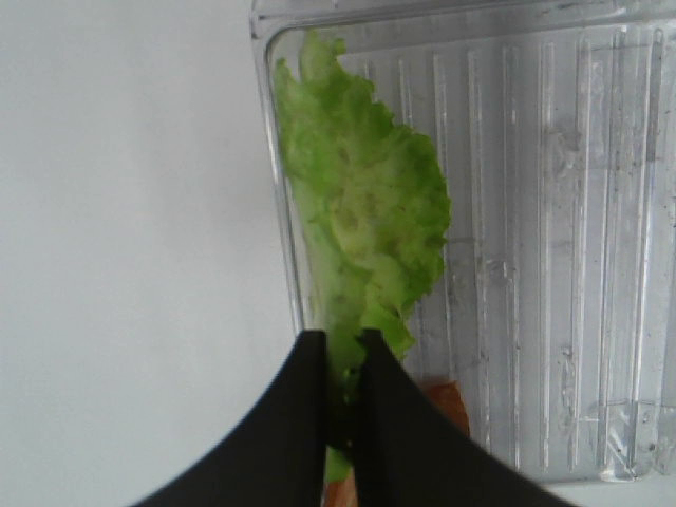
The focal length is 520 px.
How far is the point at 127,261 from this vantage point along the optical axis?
0.624 feet

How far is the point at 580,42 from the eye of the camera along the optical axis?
16.6 centimetres

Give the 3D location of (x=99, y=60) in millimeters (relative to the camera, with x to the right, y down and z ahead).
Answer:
(-77, -55, 171)

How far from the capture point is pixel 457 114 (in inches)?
6.81

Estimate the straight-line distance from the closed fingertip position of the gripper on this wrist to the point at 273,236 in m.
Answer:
0.075

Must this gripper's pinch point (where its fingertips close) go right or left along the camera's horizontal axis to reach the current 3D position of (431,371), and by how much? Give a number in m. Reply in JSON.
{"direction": "right", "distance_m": 0.036}

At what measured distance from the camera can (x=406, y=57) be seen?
168mm

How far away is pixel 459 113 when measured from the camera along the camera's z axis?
6.80 inches

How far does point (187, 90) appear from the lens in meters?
0.173

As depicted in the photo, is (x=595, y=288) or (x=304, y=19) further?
(x=595, y=288)

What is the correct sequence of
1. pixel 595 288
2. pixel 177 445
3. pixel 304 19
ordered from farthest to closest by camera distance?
1. pixel 177 445
2. pixel 595 288
3. pixel 304 19

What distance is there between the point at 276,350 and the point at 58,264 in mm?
85

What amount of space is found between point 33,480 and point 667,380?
25.5 centimetres

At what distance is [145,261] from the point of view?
0.190 metres

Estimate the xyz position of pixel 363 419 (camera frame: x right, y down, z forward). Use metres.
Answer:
(0.005, 0.034, 0.095)

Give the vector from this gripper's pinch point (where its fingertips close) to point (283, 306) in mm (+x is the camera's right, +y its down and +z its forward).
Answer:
(-19, -3, 73)

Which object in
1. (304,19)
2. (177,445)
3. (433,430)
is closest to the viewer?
(433,430)

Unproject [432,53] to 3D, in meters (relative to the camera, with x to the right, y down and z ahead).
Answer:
(0.031, -0.057, 0.168)

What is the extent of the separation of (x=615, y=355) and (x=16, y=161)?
225 millimetres

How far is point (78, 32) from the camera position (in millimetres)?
169

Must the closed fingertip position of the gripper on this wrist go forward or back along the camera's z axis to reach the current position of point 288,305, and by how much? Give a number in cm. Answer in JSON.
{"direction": "forward", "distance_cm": 7.3}

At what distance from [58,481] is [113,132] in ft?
0.486

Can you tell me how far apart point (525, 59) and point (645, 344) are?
0.113 meters

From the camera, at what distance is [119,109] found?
0.575ft

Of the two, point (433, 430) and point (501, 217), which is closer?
point (433, 430)

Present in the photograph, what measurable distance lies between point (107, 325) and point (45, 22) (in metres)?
0.107

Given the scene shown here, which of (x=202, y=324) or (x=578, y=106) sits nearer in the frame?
(x=578, y=106)
